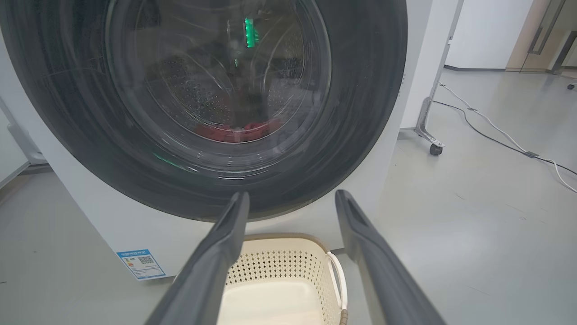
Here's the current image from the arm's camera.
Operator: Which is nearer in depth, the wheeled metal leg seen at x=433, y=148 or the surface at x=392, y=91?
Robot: The surface at x=392, y=91.
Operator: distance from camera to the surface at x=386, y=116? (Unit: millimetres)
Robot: 315 millimetres.
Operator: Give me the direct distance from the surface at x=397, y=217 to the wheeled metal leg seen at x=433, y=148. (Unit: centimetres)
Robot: 49.8 centimetres.
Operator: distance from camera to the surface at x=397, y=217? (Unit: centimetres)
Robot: 72.4 centimetres.
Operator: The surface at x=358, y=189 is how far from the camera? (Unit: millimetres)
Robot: 431 millimetres.
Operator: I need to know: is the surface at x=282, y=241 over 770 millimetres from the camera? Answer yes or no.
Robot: No.
